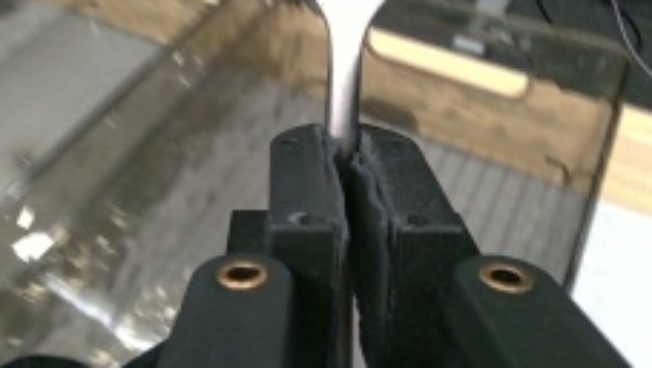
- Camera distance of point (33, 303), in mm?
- Around 203 millimetres.
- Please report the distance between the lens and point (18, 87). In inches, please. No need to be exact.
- It's roughly 13 inches from the lens.
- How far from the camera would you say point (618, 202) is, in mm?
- Its depth is about 320 millimetres.
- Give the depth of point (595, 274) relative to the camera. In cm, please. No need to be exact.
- It's about 28 centimetres away.
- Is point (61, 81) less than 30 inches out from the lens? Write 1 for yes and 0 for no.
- 1
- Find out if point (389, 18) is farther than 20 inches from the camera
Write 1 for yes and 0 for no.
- 0
